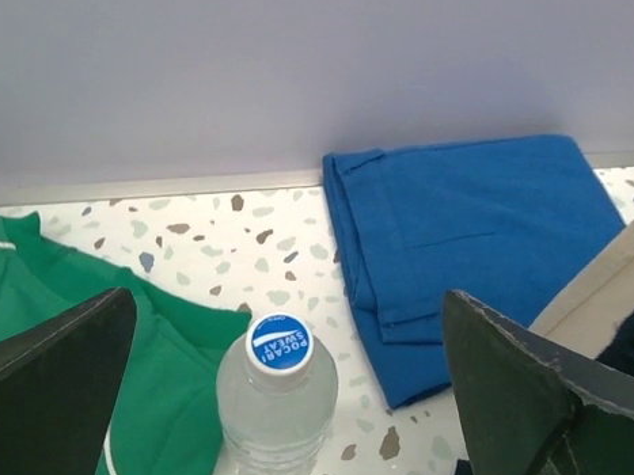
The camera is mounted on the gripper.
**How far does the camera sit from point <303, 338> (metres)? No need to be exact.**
Approximately 0.23 metres.

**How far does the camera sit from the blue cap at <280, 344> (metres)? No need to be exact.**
Approximately 0.23 metres.

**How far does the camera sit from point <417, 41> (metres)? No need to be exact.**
Approximately 0.45 metres.

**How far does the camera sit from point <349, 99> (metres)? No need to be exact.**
Approximately 0.49 metres.

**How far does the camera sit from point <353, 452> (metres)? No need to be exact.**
Approximately 0.40 metres.

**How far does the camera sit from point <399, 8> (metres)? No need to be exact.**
Approximately 0.42 metres.

